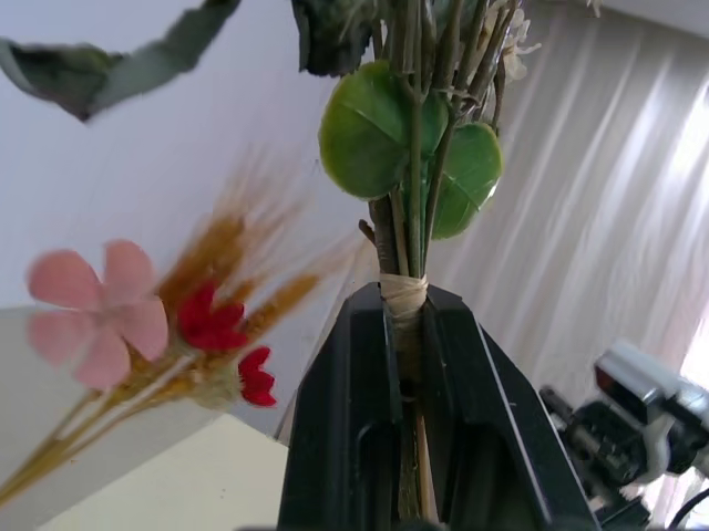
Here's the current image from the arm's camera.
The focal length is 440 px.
**i need the depth for pixel (527, 270)**
47.7 in

**How far from the camera would you say pixel (633, 214) is?**
46.0 in

**depth of pixel (407, 505)**
3.4 in

**Tell me the distance from the viewpoint to pixel (393, 188).**
3.6 in

**How far off is pixel (668, 101) from whoever took this picture?**
46.1 in

